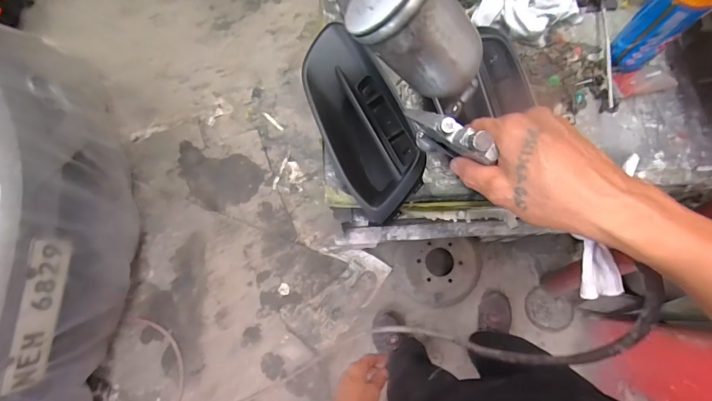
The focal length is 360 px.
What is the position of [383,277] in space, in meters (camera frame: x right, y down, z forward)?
(0.098, 0.272, 1.285)

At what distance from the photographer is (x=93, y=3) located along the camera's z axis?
5.067ft

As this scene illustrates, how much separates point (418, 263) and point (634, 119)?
79.9 cm

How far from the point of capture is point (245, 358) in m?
1.28

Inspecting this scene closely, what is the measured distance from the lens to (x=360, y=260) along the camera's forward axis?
130.1 cm

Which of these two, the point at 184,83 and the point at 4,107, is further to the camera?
the point at 184,83

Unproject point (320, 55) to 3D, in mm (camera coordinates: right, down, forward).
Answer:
(-56, -225, 563)

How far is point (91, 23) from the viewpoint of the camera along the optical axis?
1518 mm

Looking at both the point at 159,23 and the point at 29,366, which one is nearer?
the point at 29,366

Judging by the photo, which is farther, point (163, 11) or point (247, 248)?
point (163, 11)

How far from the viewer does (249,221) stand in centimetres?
137.4

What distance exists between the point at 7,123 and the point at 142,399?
0.96 m

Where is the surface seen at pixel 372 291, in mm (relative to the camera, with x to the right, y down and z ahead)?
(57, 324, 1289)

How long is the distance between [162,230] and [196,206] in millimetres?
151

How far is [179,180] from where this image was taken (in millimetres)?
1426

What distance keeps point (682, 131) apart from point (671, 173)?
0.07m

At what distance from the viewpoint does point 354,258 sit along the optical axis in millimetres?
1305

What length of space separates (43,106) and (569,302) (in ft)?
5.61

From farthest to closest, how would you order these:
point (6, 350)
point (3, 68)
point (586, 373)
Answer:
1. point (586, 373)
2. point (3, 68)
3. point (6, 350)

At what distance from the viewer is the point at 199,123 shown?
1450 mm

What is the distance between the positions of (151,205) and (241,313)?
1.779ft

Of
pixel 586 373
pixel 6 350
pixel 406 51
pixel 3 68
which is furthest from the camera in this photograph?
pixel 586 373

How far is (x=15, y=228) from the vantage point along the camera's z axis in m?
0.87
